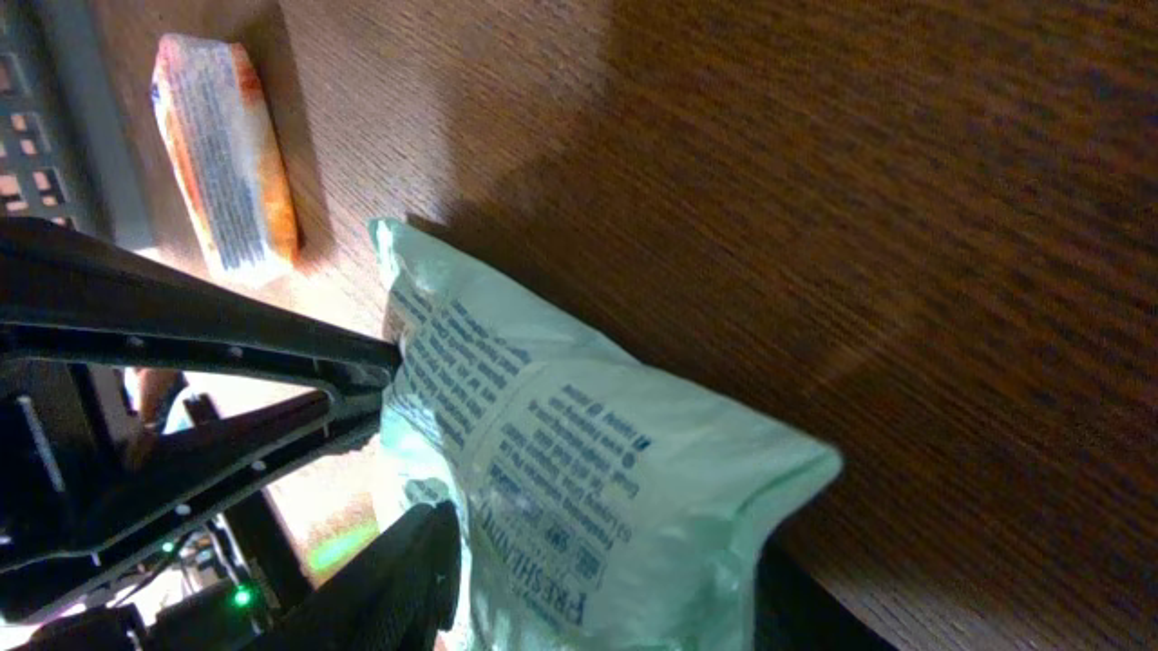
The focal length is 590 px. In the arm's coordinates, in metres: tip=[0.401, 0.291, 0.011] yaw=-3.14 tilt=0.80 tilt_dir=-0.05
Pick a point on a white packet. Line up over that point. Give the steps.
White packet: pixel (621, 480)
Spot straight below the gripper: (572, 538)
Gap right in the image ≈ 0.012 m
Gap up in the image ≈ 0.020 m
Image right, in the arm's axes = (cos(yaw), sin(yaw)) = (cos(-3.14), sin(-3.14)) = (-1.000, -0.002)
Image up, in the arm's axes = (-sin(yaw), cos(yaw)) = (0.002, -1.000)
Move = gap right * image right + gap up * image up = 0.012 * (-1.000, -0.002) + 0.020 * (0.002, -1.000) = (-0.012, -0.020) m
New position = tip + move = (0.401, 0.291) + (-0.012, -0.020) = (0.389, 0.271) m
Distance to move = sqrt((-0.012)^2 + (-0.020)^2) = 0.023 m
Lined up before moving (within 0.02 m)? 0.023 >= 0.02, so no
